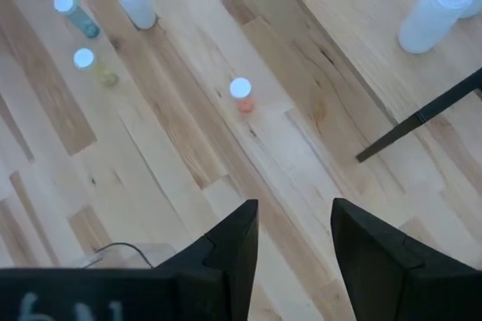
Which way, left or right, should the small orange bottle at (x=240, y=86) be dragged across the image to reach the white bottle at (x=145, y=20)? left
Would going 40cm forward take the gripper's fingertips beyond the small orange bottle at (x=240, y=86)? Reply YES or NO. YES
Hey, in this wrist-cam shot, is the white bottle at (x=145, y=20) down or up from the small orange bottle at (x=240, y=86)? up
